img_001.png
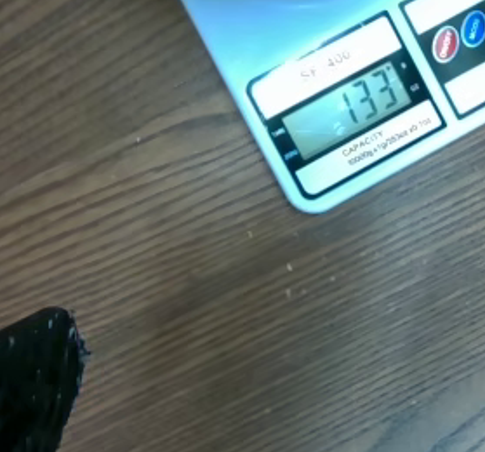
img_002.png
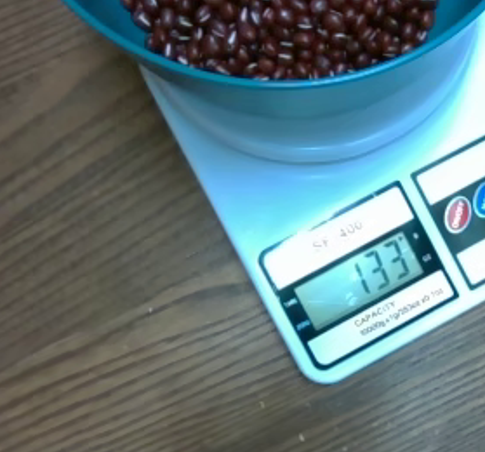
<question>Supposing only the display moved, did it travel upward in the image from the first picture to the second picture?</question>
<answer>No.</answer>
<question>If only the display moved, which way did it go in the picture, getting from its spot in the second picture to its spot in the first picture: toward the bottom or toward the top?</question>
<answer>Toward the top.</answer>
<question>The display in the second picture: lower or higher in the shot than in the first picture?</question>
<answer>Lower.</answer>
